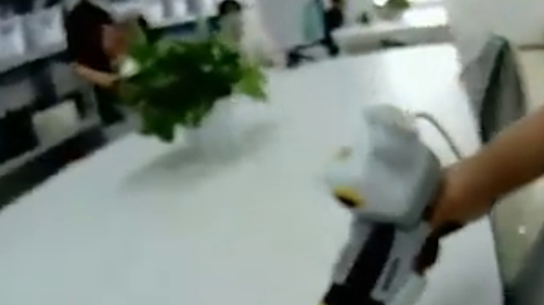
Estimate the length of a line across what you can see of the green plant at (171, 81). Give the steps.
Actual size ≈ 28.4 cm
Endpoints: (126, 103), (238, 51)
Apparent size = √((238 − 126)² + (103 − 51)²) = 123 px
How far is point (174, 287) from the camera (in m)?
0.469
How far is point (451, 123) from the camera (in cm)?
76.4
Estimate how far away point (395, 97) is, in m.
1.031
